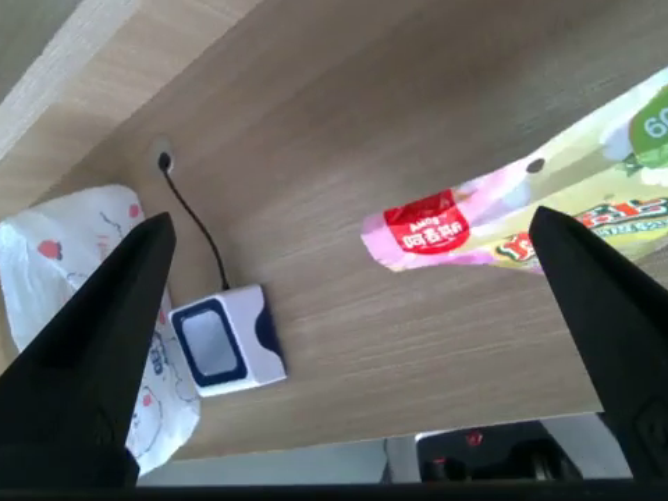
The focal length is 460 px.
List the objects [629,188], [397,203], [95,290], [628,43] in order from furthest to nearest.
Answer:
[397,203] → [628,43] → [629,188] → [95,290]

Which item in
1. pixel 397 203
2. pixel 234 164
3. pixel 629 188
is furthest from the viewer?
pixel 234 164

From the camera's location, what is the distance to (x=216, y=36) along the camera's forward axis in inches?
20.39

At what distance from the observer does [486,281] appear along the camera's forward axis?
0.396 metres

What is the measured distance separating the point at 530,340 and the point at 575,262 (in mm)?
305

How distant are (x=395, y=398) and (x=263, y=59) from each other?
1.267ft

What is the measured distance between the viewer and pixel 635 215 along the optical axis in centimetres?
22.1

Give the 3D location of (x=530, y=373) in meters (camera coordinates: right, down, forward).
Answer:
(0.161, 0.101, 0.378)

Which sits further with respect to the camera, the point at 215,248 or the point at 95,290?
the point at 215,248

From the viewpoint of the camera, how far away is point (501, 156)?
15.25 inches

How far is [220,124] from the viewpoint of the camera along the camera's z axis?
0.539m

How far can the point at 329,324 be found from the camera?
1.553 feet

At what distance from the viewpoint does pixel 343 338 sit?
1.529ft

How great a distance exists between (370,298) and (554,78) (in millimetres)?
245

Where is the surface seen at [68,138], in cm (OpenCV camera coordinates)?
(-37.3, -15.8, 62.2)

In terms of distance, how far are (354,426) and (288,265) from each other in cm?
18.0

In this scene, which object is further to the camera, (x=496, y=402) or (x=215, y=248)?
(x=215, y=248)

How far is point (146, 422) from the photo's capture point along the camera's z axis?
0.521 m

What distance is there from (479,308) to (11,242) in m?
0.547

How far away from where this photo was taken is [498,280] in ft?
1.280

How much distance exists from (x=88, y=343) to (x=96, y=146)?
2.254 feet

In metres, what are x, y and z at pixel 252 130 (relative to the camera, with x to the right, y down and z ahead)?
(-0.093, -0.137, 0.516)

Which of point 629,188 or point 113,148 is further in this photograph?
point 113,148
